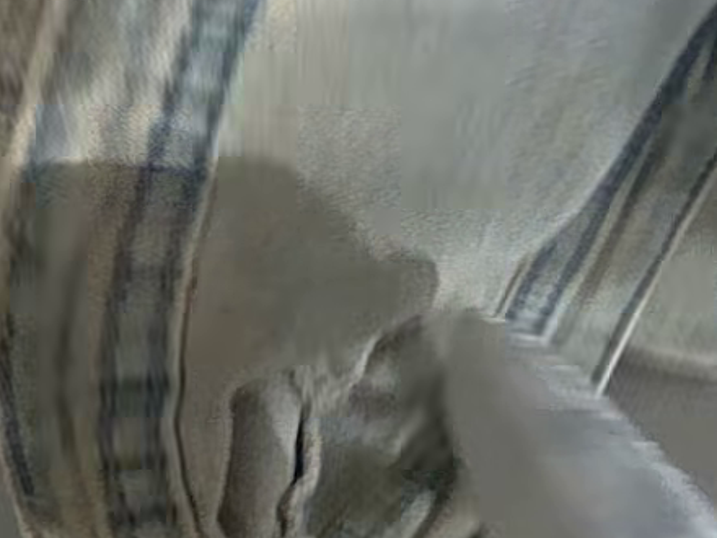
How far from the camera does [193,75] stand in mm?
133

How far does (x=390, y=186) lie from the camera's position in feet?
0.490

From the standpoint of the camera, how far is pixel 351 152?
0.146m

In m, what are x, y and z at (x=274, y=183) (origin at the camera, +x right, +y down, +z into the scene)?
(-0.011, -0.011, 0.142)

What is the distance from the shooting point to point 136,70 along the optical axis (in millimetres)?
131

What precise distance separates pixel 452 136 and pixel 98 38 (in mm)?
49

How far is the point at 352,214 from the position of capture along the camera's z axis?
0.148 metres

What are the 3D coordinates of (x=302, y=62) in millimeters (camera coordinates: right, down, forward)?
(-8, -25, 139)

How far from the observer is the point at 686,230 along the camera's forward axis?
0.830ft

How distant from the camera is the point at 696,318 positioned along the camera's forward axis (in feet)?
0.877

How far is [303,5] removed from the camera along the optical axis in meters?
0.136

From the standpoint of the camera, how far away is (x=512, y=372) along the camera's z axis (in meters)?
0.141

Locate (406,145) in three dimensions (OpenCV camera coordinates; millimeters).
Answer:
(5, -16, 148)

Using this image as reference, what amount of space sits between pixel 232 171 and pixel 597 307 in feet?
0.433
